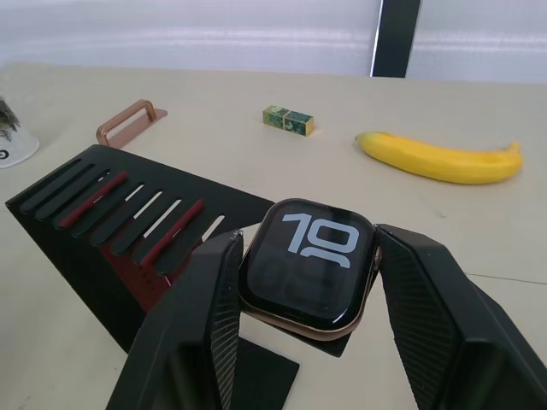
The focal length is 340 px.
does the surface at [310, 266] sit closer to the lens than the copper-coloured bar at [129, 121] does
Yes.
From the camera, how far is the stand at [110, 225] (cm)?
Maybe 13.1 cm.
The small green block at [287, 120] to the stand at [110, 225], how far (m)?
Around 0.368 m, point to point.
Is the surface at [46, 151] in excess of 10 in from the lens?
Yes.
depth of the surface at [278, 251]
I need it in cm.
The surface at [278, 251] sits about 9.7 cm away.
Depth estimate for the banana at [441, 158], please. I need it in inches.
Estimated at 14.7 in.
